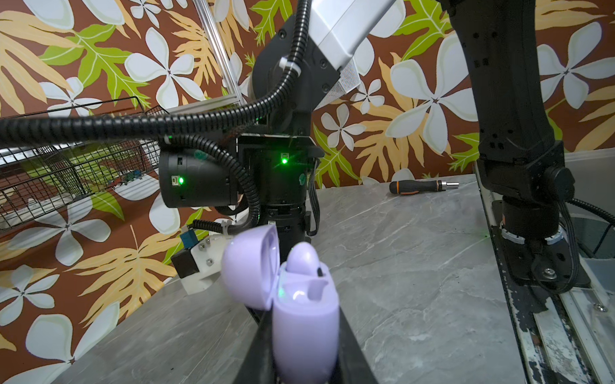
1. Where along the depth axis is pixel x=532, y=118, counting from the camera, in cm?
27.0 cm
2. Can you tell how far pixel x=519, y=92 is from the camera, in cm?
25.9 cm
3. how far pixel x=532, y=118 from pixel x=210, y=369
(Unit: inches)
21.0 in
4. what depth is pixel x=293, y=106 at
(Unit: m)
0.177 m
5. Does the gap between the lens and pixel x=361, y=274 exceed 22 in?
no
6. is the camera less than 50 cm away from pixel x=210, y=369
yes
